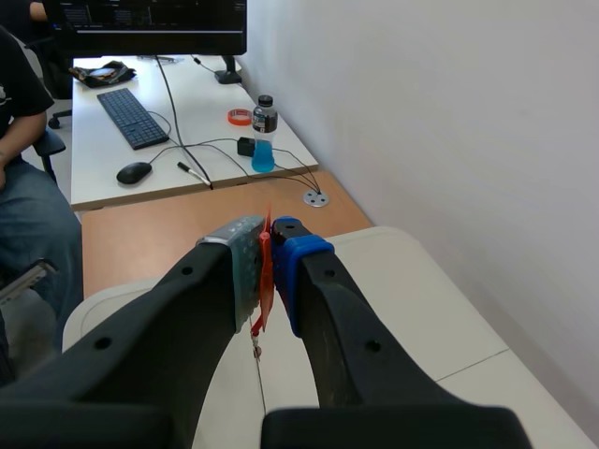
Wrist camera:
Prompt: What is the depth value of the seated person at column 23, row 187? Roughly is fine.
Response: Approx. 112 cm.

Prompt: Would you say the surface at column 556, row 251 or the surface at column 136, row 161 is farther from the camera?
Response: The surface at column 136, row 161.

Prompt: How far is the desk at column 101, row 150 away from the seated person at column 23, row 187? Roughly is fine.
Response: Approx. 29 cm.

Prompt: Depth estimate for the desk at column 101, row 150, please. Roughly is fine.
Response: Approx. 108 cm.

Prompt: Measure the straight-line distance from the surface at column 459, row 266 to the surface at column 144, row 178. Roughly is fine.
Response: Approx. 83 cm.

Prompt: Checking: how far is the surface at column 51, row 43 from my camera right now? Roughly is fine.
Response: Approx. 198 cm.

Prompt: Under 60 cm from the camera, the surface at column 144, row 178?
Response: Nope.

